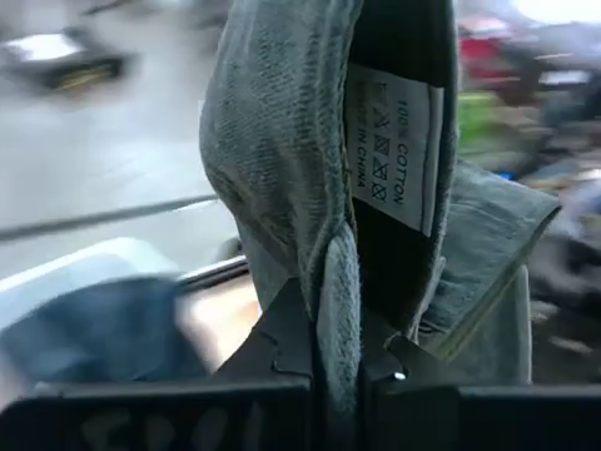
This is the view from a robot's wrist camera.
Q: State how much farther from the camera pixel (152, 283) is than the white label at (391, 143). (in cm)
A: 31.8 centimeters
Q: I'd like the distance from the camera to pixel (150, 214). (in cm)
A: 214.5 centimeters
Q: Depth of pixel (373, 232) from the viewer, in cm?
A: 11.9 centimeters
